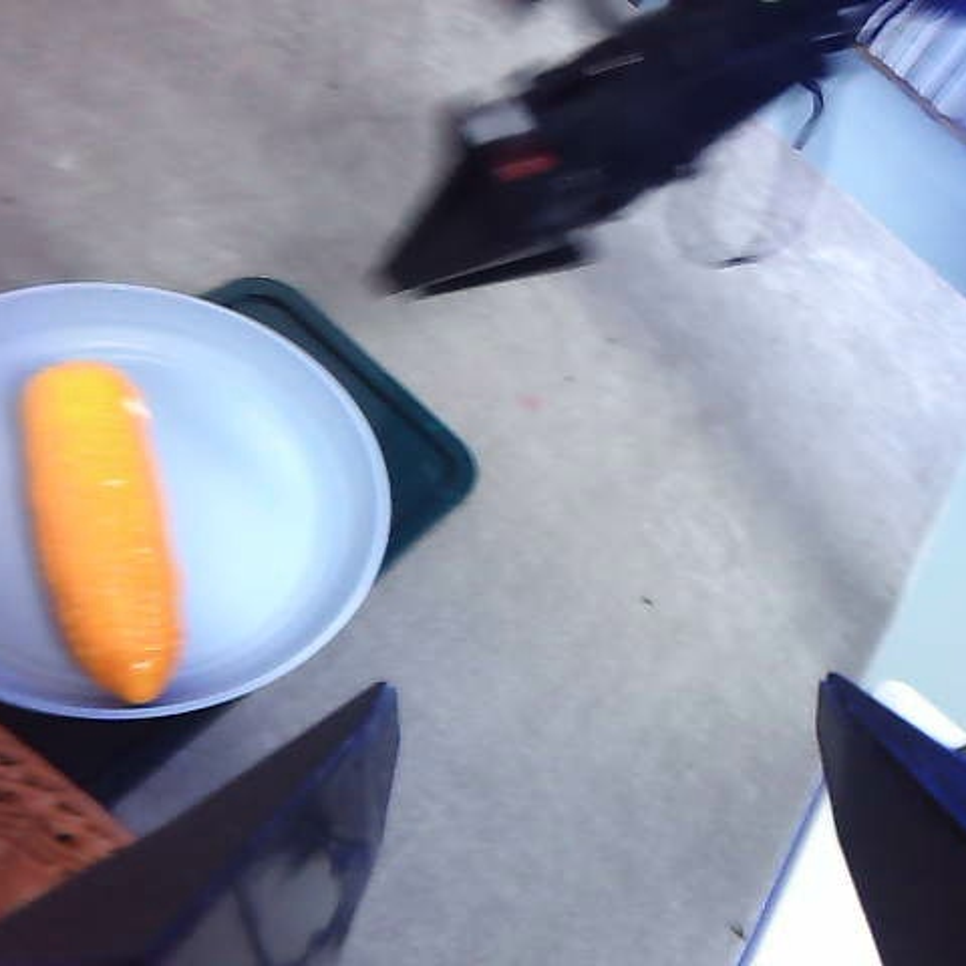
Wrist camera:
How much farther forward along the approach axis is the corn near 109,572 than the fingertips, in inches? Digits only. 8
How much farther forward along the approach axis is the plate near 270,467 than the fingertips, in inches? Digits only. 12
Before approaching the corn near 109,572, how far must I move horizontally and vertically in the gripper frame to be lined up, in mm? 192 left, 83 down
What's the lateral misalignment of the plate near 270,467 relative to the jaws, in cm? 16 left
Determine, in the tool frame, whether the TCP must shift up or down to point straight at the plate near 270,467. down
